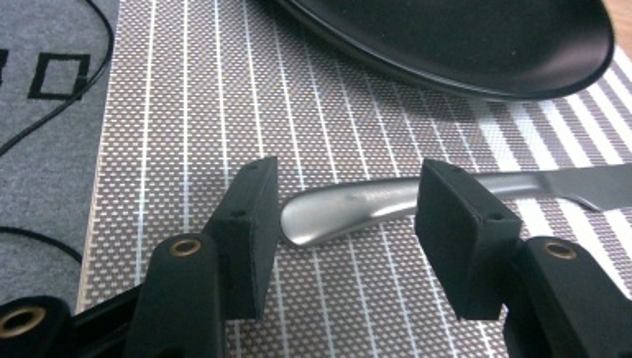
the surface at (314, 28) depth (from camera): 137 millimeters
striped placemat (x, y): (217, 102)
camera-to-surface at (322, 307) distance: 106 millimeters
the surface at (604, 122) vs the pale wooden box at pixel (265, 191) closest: not found
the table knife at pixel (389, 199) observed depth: 131 millimeters
